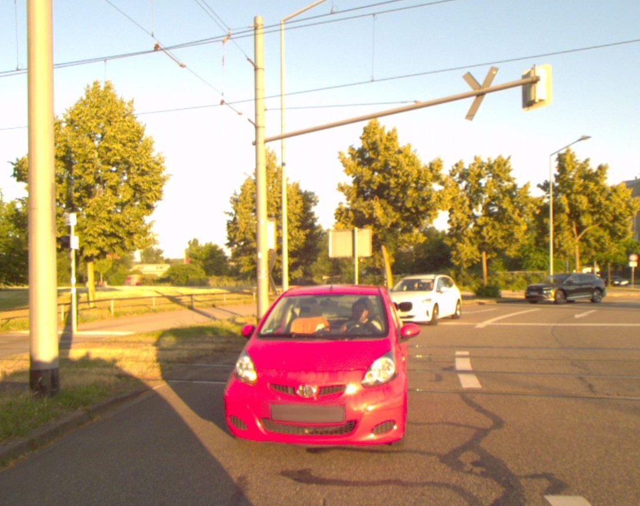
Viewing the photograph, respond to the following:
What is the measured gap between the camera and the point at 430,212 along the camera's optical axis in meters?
25.4

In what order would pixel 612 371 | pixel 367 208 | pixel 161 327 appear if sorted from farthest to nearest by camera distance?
pixel 367 208 → pixel 161 327 → pixel 612 371

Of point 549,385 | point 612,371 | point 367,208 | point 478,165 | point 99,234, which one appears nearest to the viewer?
point 549,385

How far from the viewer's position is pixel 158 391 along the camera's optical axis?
25.4ft

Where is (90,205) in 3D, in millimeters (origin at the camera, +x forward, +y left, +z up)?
(22033, 9646, 1949)

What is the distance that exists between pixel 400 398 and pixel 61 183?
20889mm

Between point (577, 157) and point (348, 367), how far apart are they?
40.0 m

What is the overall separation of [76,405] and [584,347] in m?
10.1

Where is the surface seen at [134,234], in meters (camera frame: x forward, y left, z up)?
(23.13, 8.19, 0.78)

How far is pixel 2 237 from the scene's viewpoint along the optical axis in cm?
4141

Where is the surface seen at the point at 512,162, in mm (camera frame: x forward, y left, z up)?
(33715, -11810, 5482)

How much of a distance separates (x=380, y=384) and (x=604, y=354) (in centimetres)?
782

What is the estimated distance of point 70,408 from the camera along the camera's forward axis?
20.5ft

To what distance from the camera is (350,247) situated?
71.7 feet

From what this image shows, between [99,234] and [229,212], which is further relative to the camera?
[229,212]

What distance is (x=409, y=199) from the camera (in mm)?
25333

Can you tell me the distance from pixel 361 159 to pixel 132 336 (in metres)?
16.0

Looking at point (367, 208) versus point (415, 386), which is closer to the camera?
point (415, 386)

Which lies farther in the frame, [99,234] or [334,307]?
[99,234]

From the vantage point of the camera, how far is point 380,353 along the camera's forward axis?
16.2ft

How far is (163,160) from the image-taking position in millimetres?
23520

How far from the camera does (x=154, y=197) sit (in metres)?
21.9

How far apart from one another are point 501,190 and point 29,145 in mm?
31407
